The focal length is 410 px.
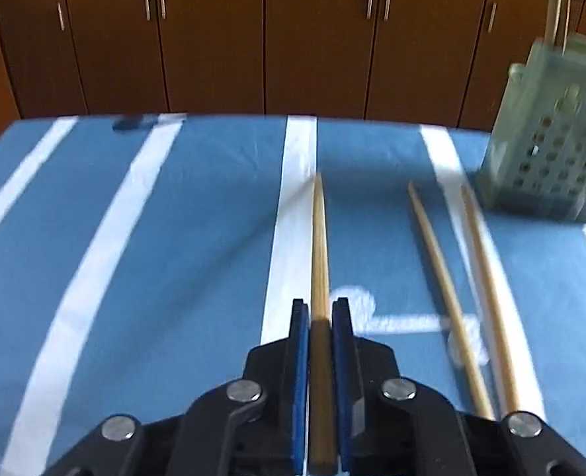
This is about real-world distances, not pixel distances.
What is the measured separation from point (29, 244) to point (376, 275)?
0.818ft

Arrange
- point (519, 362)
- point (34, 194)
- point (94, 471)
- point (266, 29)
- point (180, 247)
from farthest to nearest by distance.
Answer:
point (266, 29) > point (34, 194) > point (180, 247) > point (519, 362) > point (94, 471)

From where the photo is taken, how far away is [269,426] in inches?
2.74

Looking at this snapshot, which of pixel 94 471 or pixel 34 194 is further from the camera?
pixel 34 194

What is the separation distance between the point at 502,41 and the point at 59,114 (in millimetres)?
1762

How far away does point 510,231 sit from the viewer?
0.915ft

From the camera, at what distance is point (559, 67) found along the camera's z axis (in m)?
0.20

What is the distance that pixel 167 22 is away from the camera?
1.20 meters

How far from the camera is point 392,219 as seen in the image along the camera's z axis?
286mm

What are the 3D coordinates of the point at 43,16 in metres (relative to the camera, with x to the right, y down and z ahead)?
(-0.961, -0.805, 1.149)

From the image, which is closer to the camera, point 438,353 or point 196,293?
point 438,353

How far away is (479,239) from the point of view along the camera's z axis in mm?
268

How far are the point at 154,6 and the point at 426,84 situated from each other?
1.00m

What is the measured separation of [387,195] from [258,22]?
113.3 centimetres

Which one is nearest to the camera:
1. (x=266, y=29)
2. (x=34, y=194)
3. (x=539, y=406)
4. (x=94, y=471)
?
(x=94, y=471)

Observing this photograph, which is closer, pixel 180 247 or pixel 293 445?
pixel 293 445

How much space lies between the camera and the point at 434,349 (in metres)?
0.21

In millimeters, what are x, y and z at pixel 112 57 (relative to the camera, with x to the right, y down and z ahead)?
(-677, -649, 1288)

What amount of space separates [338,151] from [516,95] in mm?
157

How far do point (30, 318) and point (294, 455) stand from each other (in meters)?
0.23

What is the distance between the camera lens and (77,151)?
340 mm

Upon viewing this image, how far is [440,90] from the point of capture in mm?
1340

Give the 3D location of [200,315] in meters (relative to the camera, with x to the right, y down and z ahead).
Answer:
(-0.053, 0.045, 0.226)
